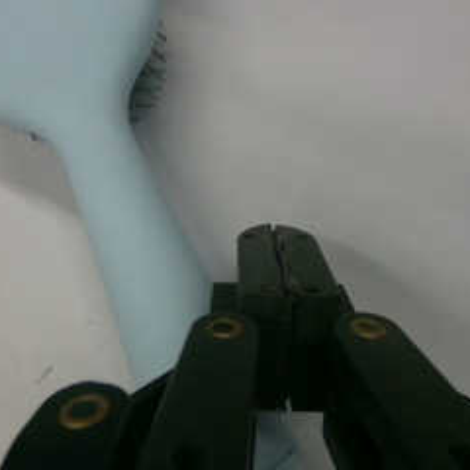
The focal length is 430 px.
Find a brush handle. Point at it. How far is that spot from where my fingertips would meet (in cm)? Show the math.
Where the fingertips would meet: pixel (269, 259), depth ≈ 11.2 cm
Brush handle: pixel (157, 282), depth ≈ 10.5 cm
Ahead = object depth - fingertip depth = 10.5 - 11.2 = -0.7 cm
Right of the fingertips ≈ -2.8 cm
Down from the fingertips ≈ 0.5 cm
Straight-line distance = √(ahead² + right² + down²) = √((-0.7)² + (-2.8)² + 0.5²) = 2.9 cm
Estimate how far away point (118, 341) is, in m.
0.124
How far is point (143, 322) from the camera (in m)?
0.093
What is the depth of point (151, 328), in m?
0.089
